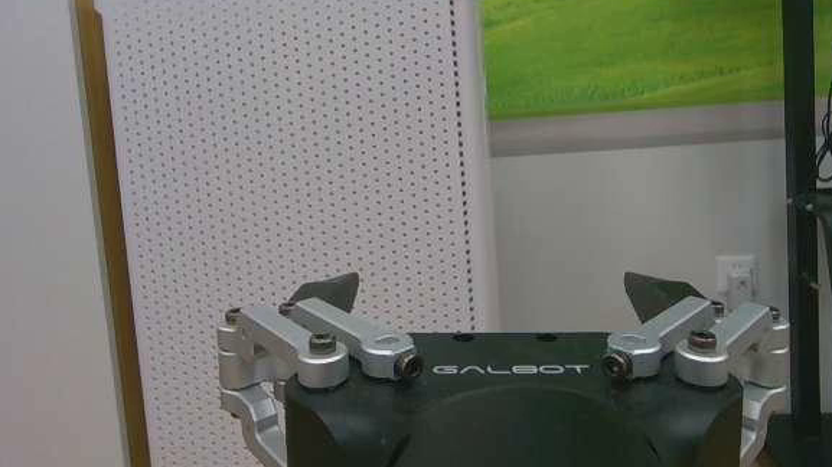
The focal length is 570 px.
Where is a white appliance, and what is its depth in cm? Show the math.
Location: (290, 190)
Opposite edges: (126, 230), (489, 192)
Span in pixels = sqrt((489 - 126)^2 + (230 - 192)^2) = 365 px
Real span ≈ 56.1 cm
Depth = focal length * real span / span in pixels = 570 * 56.1 / 365 = 87.6 cm
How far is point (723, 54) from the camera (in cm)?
124.4
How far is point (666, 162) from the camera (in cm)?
127.9
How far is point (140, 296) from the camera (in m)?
0.874
